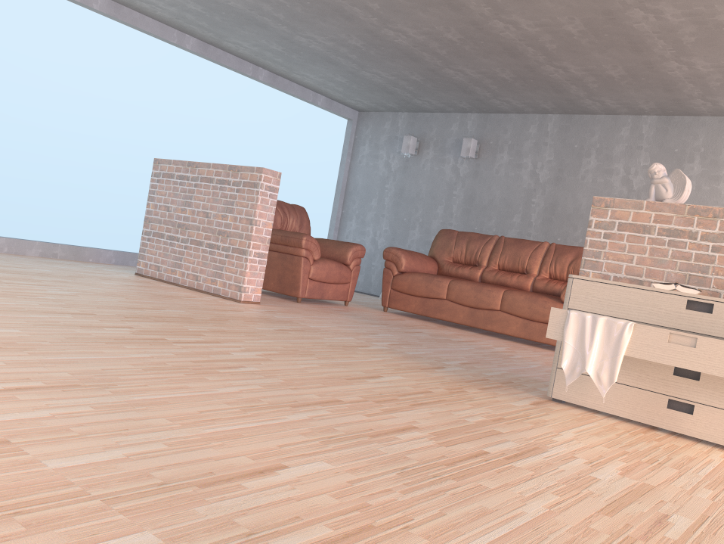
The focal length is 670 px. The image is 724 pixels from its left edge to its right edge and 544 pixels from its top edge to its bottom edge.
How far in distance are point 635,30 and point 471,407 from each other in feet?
11.5

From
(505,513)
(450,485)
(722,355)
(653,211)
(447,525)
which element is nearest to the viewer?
(447,525)

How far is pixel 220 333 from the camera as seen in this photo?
3.52 meters

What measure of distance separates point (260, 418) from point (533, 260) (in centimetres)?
496

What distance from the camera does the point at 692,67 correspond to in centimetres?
539

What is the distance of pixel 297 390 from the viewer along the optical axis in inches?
97.5

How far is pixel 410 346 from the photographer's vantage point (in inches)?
171

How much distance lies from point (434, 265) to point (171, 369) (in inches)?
191

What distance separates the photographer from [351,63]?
7006mm

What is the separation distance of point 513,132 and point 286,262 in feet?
11.4

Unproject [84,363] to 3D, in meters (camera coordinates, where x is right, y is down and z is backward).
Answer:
(-0.96, 0.32, -2.33)

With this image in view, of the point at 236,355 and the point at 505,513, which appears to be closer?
the point at 505,513

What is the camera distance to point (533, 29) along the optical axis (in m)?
5.18

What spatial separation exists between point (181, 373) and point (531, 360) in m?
2.95

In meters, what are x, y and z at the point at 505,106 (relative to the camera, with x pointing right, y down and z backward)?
(1.64, -1.89, -7.65)

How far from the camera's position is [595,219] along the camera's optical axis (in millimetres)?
3579

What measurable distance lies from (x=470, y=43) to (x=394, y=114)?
10.7ft

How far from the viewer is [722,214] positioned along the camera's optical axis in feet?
10.5

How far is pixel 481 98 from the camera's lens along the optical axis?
7506 mm

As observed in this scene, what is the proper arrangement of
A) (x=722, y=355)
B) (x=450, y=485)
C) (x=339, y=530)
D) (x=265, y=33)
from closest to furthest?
(x=339, y=530), (x=450, y=485), (x=722, y=355), (x=265, y=33)

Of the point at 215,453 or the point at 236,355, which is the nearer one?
the point at 215,453

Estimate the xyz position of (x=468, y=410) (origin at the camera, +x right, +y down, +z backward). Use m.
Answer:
(0.42, 0.55, -2.65)

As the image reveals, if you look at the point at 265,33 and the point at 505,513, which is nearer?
the point at 505,513
